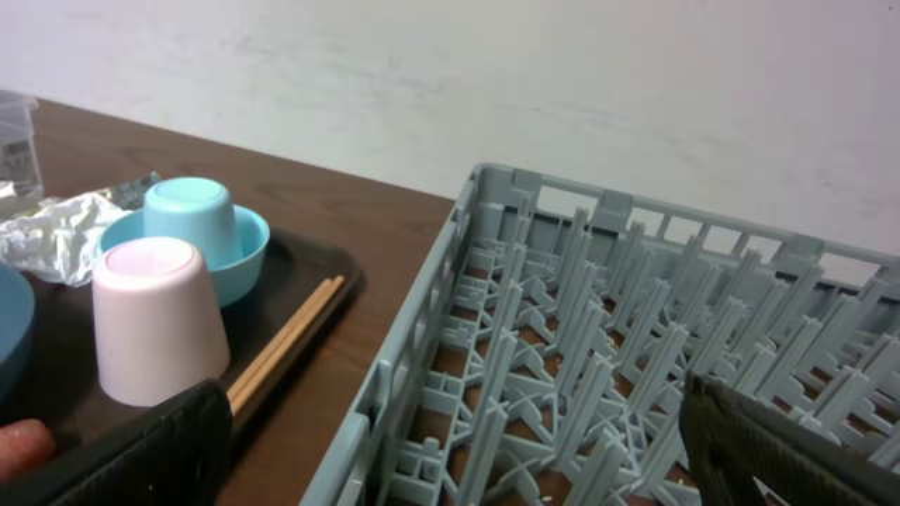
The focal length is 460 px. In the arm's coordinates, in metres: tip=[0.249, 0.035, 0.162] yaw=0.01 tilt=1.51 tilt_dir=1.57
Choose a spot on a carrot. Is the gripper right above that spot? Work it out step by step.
Carrot: pixel (26, 437)
Going straight down, the gripper lands: below the image
Error right in the image ≈ -0.188 m
Error up in the image ≈ 0.084 m
Image right, in the arm's axes = (cos(yaw), sin(yaw)) = (cos(0.01), sin(0.01)) = (1.000, 0.010)
Image up, in the arm's axes = (-sin(yaw), cos(yaw)) = (-0.010, 1.000)
Move = error right × image right + error up × image up = -0.188 × (1.000, 0.010) + 0.084 × (-0.010, 1.000) = (-0.189, 0.082) m
Goal = tip + move = (0.249, 0.035) + (-0.189, 0.082) = (0.060, 0.117) m
Distance to move = √((-0.189)² + 0.082²) = 0.206 m
Lined up (within 0.02 m)? 0.206 ≥ 0.02, so no
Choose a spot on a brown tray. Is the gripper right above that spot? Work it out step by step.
Brown tray: pixel (58, 395)
Going straight down, the gripper lands: below the image
Error right in the image ≈ -0.212 m
Error up in the image ≈ 0.129 m
Image right, in the arm's axes = (cos(yaw), sin(yaw)) = (cos(0.01), sin(0.01)) = (1.000, 0.010)
Image up, in the arm's axes = (-sin(yaw), cos(yaw)) = (-0.010, 1.000)
Move = error right × image right + error up × image up = -0.212 × (1.000, 0.010) + 0.129 × (-0.010, 1.000) = (-0.213, 0.127) m
Goal = tip + move = (0.249, 0.035) + (-0.213, 0.127) = (0.036, 0.162) m
Distance to move = √((-0.213)² + 0.127²) = 0.248 m
Lined up (within 0.02 m)? 0.248 ≥ 0.02, so no
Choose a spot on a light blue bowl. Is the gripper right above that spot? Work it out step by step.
Light blue bowl: pixel (235, 276)
Going straight down, the gripper lands: below the image
Error right in the image ≈ -0.143 m
Error up in the image ≈ 0.221 m
Image right, in the arm's axes = (cos(yaw), sin(yaw)) = (cos(0.01), sin(0.01)) = (1.000, 0.010)
Image up, in the arm's axes = (-sin(yaw), cos(yaw)) = (-0.010, 1.000)
Move = error right × image right + error up × image up = -0.143 × (1.000, 0.010) + 0.221 × (-0.010, 1.000) = (-0.145, 0.220) m
Goal = tip + move = (0.249, 0.035) + (-0.145, 0.220) = (0.104, 0.255) m
Distance to move = √((-0.145)² + 0.220²) = 0.263 m
Lined up (within 0.02 m)? 0.263 ≥ 0.02, so no
